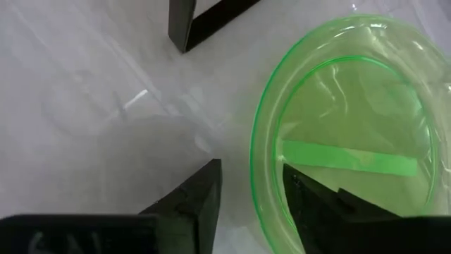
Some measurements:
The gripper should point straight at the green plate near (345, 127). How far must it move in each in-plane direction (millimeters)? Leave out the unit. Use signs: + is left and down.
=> -53, -14
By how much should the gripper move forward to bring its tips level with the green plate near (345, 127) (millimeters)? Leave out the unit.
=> 18
